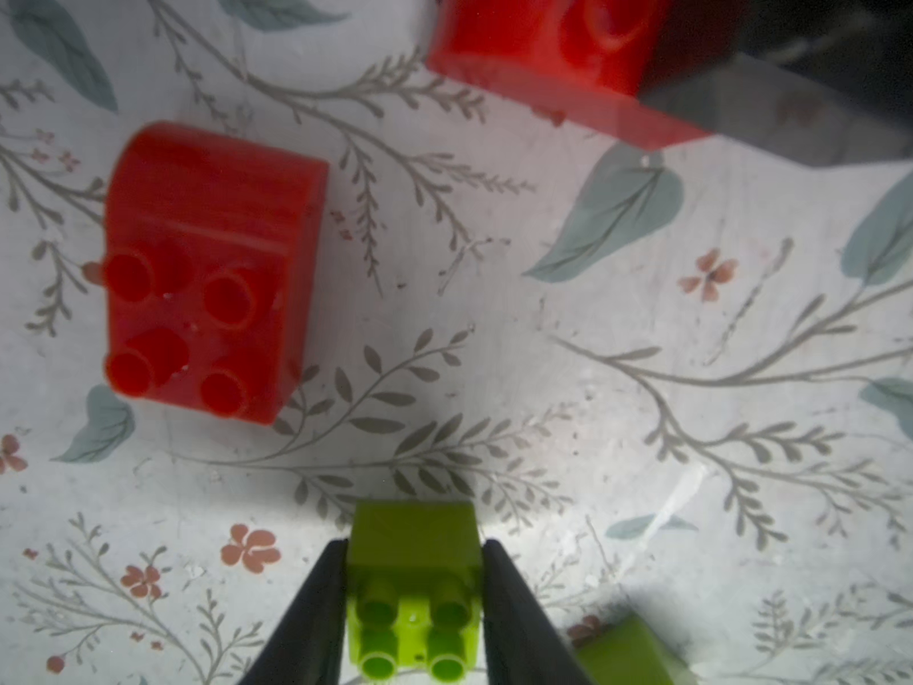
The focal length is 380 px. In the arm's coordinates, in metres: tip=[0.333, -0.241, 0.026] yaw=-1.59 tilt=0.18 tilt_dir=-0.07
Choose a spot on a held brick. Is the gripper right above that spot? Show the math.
Held brick: pixel (415, 592)
Going straight down, the gripper lands at: (410, 557)
Error right in the picture ≈ 0.001 m
Error up in the picture ≈ 0.003 m
Picture right, in the arm's axes = (cos(yaw), sin(yaw)) = (cos(-1.59), sin(-1.59)) = (-0.019, -1.000)
Picture up, in the arm's axes = (-sin(yaw), cos(yaw)) = (1.000, -0.019)
Move = error right × picture right + error up × picture up = 0.001 × (-0.019, -1.000) + 0.003 × (1.000, -0.019) = (0.003, -0.001) m
Target = tip + move = (0.333, -0.241) + (0.003, -0.001) = (0.336, -0.242) m
Length of the move = √(0.003² + (-0.001)²) = 0.003 m
Lined up (within 0.02 m)? 0.003 < 0.02, so yes
